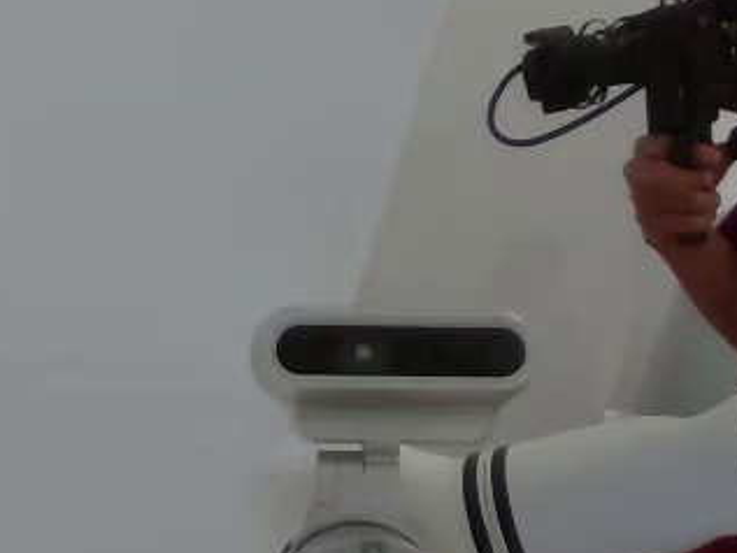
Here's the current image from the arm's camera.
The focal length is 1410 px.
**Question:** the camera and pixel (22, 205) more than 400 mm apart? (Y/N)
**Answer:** Y

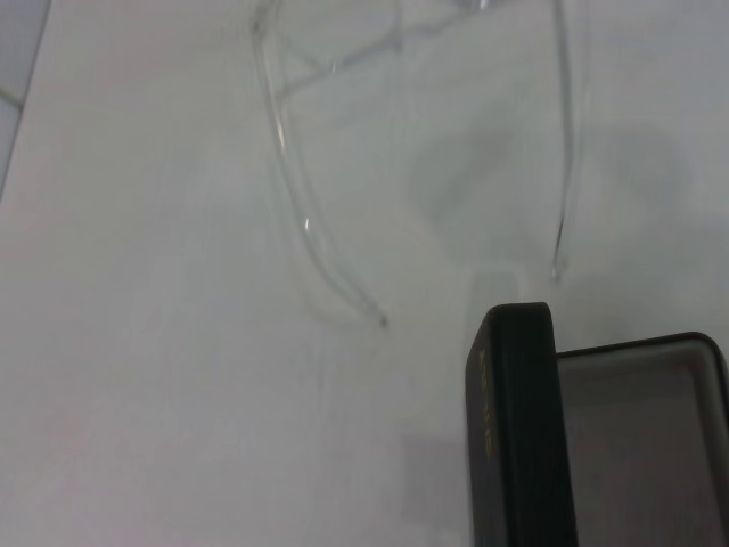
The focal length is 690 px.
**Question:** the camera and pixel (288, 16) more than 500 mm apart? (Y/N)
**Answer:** N

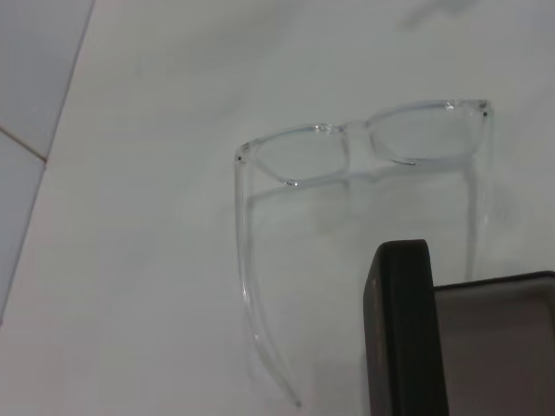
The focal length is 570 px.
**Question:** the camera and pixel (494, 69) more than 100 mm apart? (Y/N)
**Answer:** Y

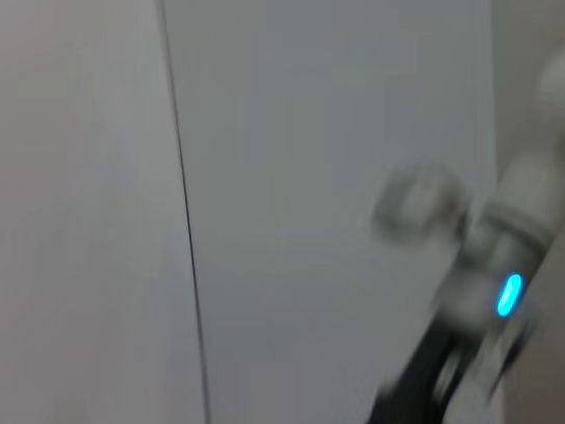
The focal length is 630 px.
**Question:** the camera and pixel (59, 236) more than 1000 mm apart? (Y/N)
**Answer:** N

